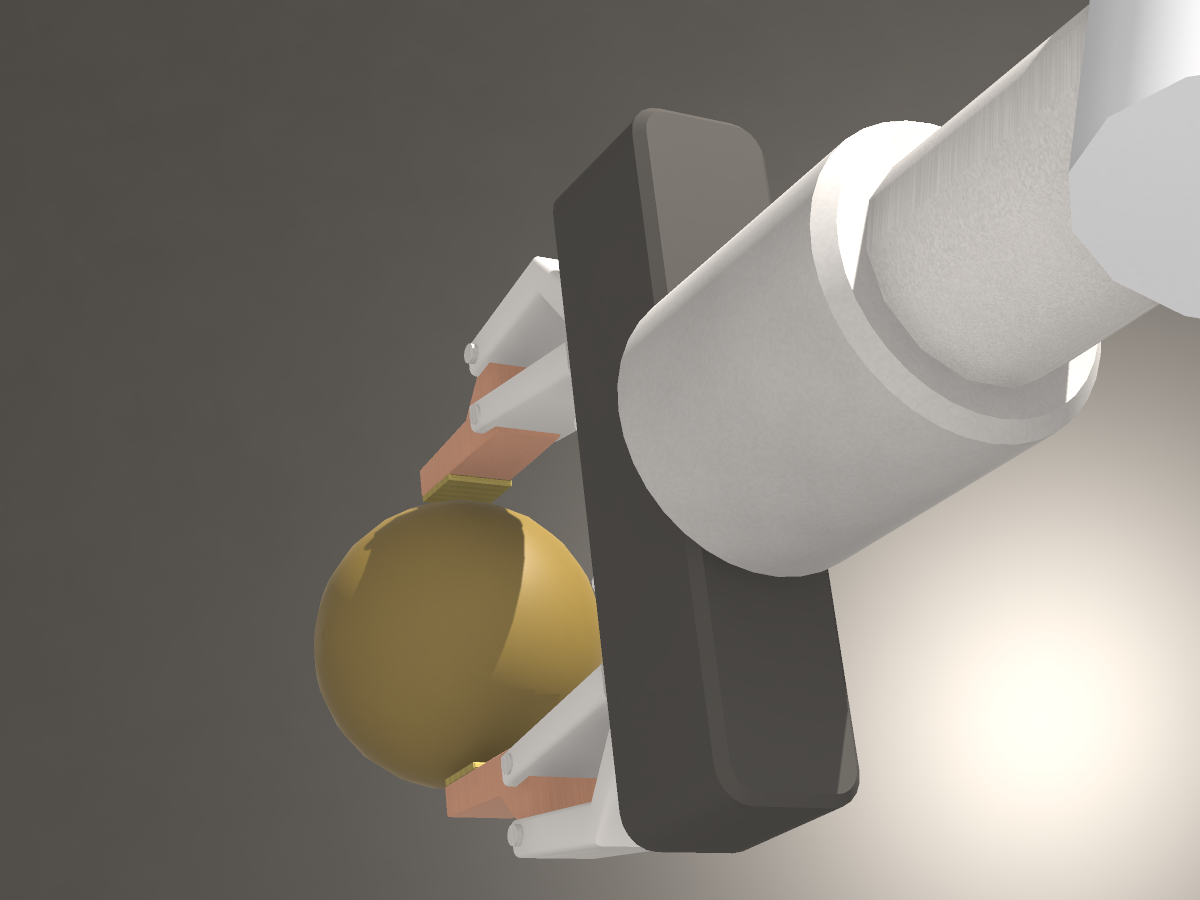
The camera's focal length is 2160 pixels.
[request] Pick the nearer of the ball near (452, 636) and the point at (1077, 25).
[reply] the point at (1077, 25)
[request] From this vantage point, how far off is the point at (387, 455)?
[reply] 1.77 m
[request] What's the depth to the point at (941, 578)?
[reply] 1.70 m
